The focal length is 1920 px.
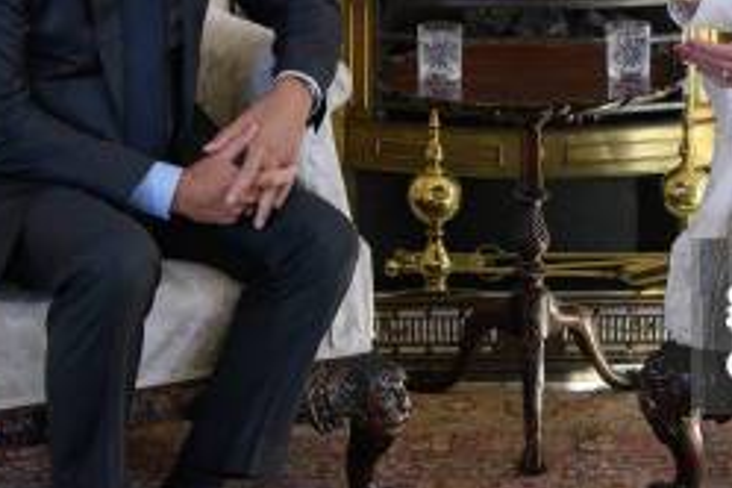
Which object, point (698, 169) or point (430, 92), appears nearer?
point (430, 92)

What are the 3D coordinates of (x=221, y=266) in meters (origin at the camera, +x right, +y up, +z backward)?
(-0.18, -0.03, -2.40)

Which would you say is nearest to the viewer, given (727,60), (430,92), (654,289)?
(727,60)

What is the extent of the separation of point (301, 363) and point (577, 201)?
173cm

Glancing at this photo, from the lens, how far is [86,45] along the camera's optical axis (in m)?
2.34

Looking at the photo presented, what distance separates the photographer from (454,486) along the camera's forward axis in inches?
108

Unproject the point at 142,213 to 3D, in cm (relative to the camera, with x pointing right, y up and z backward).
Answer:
(-27, 4, -235)

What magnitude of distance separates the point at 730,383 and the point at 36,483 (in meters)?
1.02

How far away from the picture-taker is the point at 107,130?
7.77ft

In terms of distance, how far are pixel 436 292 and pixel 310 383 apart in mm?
838

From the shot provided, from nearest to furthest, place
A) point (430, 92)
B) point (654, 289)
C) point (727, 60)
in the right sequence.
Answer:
1. point (727, 60)
2. point (430, 92)
3. point (654, 289)

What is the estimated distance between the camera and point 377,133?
3.80 m

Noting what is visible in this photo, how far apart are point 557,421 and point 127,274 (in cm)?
101

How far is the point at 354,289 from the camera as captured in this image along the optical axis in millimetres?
2475

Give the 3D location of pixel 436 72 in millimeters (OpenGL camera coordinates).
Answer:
(98, 240, -2679)

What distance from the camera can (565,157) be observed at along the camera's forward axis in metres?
3.70

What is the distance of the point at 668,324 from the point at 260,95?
628 millimetres

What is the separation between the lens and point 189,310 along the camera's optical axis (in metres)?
2.35

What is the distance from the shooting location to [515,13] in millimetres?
3825

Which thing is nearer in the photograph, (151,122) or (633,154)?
(151,122)

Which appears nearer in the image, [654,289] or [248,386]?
[248,386]

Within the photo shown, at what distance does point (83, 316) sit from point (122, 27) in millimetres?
381

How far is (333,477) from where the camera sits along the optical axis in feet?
9.20
